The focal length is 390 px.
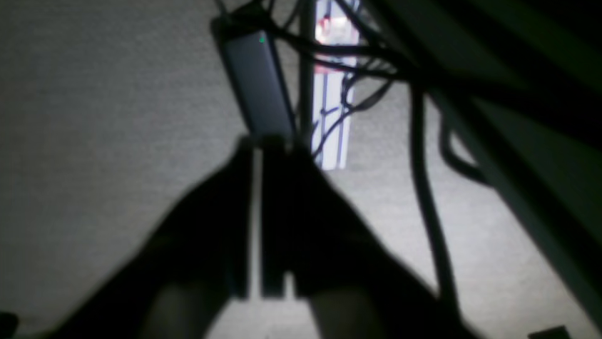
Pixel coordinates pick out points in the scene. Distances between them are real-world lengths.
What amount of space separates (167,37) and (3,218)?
0.56 meters

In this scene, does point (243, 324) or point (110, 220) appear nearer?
point (110, 220)

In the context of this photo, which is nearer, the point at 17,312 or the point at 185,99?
the point at 185,99

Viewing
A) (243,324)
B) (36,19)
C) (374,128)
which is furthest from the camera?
(243,324)

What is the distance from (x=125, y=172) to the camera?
74.6 cm

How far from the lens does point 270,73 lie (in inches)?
25.28

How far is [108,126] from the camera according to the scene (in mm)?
685

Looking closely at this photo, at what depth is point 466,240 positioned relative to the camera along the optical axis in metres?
1.05

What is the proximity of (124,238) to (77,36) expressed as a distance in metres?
0.45

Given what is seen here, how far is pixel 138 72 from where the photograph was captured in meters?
0.64

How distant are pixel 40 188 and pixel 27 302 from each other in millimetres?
428

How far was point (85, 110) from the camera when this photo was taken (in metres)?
0.66

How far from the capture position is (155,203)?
80.1 centimetres

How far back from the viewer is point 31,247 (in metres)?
0.84

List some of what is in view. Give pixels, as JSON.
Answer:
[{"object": "grey power adapter", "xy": [258, 85]}]

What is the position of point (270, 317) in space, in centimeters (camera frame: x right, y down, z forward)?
(-9.0, 43.6, 111.0)

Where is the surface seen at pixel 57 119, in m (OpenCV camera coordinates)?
(-0.434, -0.089, 0.664)

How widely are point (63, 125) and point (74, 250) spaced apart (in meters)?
0.34
